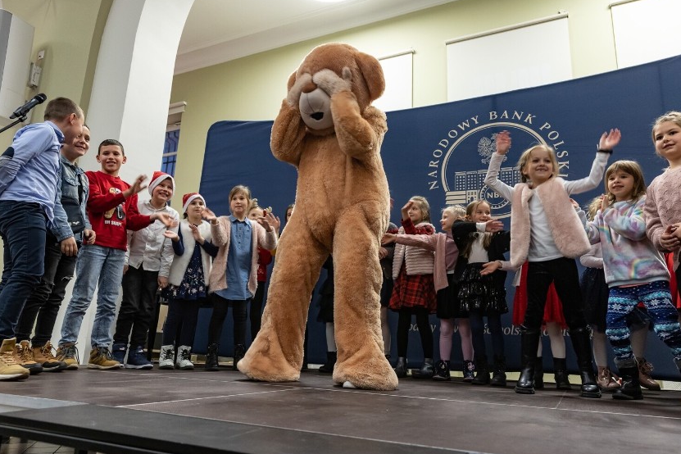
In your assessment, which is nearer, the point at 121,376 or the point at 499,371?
the point at 121,376

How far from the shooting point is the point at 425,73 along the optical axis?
5.68 metres

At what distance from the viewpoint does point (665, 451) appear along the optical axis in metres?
1.02

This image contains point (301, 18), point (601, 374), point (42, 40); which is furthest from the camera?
point (301, 18)

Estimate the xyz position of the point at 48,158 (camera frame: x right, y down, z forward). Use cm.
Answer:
(-137, -32, 232)

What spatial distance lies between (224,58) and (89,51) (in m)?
3.19

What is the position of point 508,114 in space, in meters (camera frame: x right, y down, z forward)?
(1.34, -0.90, 3.93)

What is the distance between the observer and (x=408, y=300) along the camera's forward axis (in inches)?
135

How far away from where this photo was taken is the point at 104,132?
12.9ft

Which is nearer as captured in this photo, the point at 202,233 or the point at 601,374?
the point at 601,374

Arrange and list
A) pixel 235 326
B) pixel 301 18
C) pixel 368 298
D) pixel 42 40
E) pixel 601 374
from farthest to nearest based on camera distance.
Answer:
pixel 301 18 → pixel 42 40 → pixel 235 326 → pixel 601 374 → pixel 368 298

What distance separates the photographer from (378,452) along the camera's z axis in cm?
86

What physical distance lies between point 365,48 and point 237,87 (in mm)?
1987

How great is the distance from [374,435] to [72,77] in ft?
14.1

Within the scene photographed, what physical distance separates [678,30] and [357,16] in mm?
3464

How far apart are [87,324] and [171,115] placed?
472 cm

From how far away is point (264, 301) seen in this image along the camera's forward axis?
4.24 metres

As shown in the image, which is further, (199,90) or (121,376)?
(199,90)

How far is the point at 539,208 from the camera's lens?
8.22 feet

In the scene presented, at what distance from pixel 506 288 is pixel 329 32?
14.2ft

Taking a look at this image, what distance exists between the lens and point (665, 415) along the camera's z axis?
1672mm

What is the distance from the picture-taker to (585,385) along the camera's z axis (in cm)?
230

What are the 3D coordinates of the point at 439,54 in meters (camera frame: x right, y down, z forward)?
(1.13, -1.97, 5.64)
